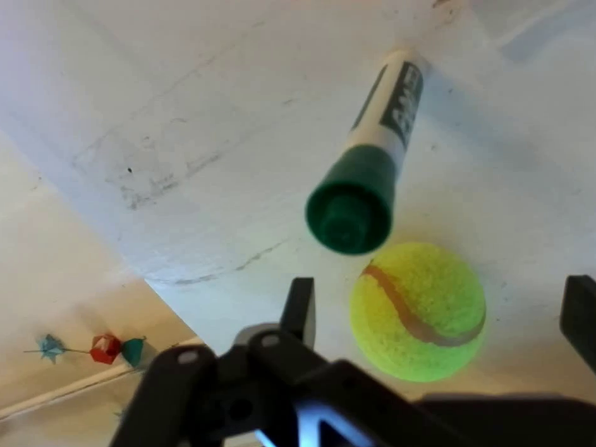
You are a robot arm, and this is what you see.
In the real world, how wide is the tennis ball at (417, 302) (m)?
0.058 m
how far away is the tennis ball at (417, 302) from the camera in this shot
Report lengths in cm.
18.6 cm
